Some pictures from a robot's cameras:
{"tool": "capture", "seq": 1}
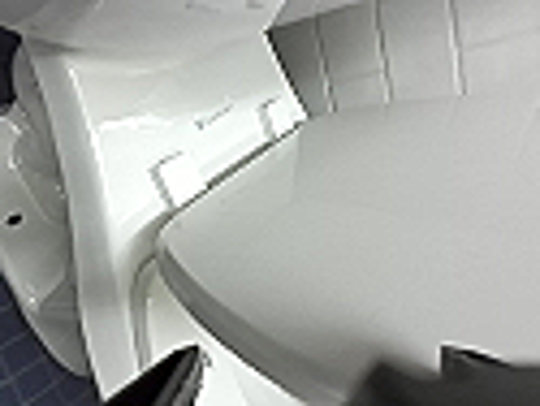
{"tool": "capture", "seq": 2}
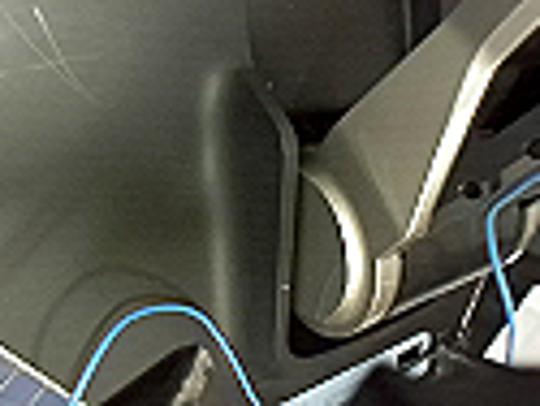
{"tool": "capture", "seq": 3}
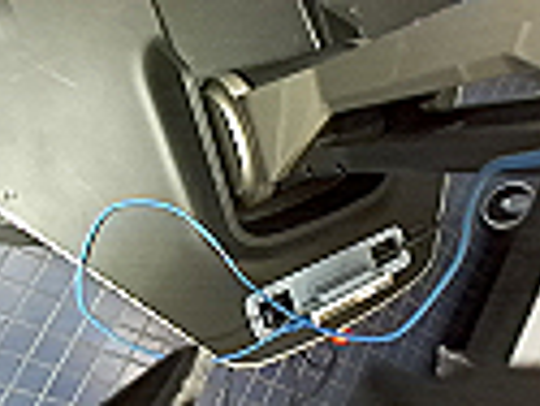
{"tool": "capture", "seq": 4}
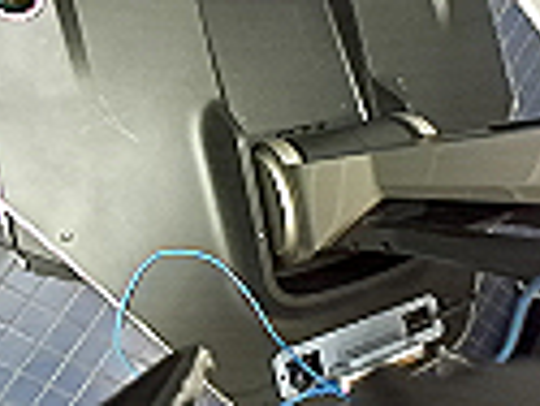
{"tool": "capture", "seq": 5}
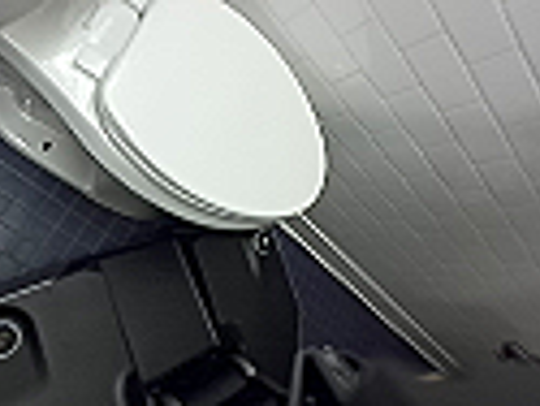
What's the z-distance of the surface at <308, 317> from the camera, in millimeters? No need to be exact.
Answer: 1367 millimetres.
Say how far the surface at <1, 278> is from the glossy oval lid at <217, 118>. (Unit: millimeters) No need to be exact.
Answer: 572 millimetres.
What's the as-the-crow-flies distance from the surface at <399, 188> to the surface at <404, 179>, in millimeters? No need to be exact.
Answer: 40 millimetres.
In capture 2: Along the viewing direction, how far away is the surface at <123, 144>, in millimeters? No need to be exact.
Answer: 216 millimetres.
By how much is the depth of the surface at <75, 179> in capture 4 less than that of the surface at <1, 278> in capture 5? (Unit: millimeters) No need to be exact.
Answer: 413 millimetres.
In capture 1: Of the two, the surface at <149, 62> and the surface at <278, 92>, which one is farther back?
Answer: The surface at <278, 92>.
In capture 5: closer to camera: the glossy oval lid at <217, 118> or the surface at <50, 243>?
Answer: The glossy oval lid at <217, 118>.
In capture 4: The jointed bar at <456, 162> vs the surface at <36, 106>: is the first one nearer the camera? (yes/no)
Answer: Yes.
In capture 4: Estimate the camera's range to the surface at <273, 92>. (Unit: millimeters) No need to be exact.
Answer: 464 millimetres.
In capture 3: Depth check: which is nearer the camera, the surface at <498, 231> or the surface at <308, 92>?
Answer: The surface at <308, 92>.
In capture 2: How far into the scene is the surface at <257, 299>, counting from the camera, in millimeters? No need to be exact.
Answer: 266 millimetres.
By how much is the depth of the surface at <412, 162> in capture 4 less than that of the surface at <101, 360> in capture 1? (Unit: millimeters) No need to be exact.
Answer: 52 millimetres.
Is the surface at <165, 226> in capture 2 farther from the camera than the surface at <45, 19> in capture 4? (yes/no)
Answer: No.
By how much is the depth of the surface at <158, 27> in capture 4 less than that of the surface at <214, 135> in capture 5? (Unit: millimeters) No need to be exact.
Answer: 235 millimetres.
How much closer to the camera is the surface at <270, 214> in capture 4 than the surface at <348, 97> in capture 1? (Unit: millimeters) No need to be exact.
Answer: 164 millimetres.
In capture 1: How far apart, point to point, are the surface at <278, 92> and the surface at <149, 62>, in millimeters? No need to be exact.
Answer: 165 millimetres.
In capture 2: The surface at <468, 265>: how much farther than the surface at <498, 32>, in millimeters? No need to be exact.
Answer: 107 millimetres.
